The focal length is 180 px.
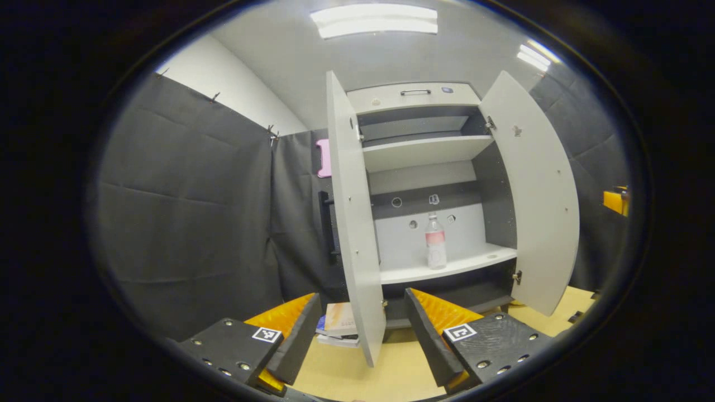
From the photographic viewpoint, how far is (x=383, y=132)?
82.6 cm

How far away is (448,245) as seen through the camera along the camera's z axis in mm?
762

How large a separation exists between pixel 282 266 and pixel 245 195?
60.7 centimetres

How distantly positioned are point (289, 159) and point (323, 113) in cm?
257.8

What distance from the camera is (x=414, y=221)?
2.657 ft

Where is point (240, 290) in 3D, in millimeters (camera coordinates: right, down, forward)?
(-658, 555, 723)

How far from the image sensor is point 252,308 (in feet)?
2.394

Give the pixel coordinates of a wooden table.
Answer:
(402,368)

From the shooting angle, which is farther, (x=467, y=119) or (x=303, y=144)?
(x=303, y=144)

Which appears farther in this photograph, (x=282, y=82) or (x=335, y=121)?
(x=282, y=82)

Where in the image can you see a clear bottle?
(436,241)

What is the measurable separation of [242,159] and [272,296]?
1.085 metres

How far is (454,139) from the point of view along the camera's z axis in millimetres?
558

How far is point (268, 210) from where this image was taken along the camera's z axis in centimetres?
119.7

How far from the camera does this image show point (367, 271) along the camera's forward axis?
13.97 inches

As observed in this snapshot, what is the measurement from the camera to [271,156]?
1.379 m

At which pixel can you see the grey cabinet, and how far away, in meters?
(425,153), 0.685 meters

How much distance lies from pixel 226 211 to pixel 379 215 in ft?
2.838

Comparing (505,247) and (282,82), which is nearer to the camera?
(505,247)

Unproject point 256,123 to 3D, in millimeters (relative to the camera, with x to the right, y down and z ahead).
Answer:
(-913, -810, 1258)
